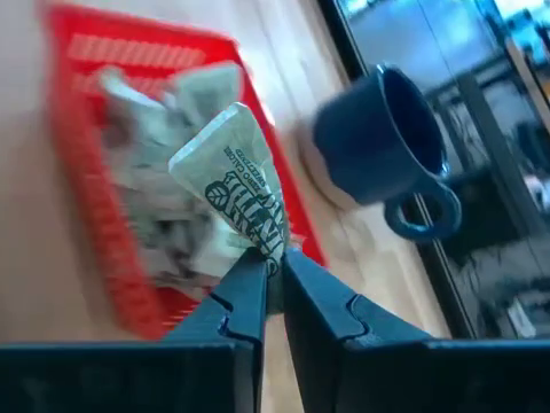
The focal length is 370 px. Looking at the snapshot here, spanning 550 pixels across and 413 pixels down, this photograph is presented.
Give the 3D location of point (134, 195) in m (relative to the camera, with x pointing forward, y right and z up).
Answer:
(0.168, -0.065, 0.005)

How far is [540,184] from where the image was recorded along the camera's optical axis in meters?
2.58

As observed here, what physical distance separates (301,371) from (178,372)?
58 mm

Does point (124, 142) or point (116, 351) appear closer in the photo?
point (116, 351)

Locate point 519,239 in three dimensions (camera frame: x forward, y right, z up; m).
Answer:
(2.390, 1.493, -0.200)

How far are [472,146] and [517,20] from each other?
1.22 meters

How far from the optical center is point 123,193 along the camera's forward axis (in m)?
0.17

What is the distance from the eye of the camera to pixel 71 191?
0.18m

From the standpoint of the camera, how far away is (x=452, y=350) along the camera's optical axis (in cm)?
3.7

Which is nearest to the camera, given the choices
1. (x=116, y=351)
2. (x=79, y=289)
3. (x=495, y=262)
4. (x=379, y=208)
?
(x=116, y=351)

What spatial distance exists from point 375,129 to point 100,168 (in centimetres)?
20.6

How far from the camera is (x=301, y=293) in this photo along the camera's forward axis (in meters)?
0.08

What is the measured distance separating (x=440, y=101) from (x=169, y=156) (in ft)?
10.57

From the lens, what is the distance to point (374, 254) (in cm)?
36.3

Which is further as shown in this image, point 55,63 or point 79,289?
point 79,289

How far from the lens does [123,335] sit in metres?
0.17

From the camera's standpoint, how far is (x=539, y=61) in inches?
107.55

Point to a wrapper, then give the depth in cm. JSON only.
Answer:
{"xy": [237, 188], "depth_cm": 10.7}
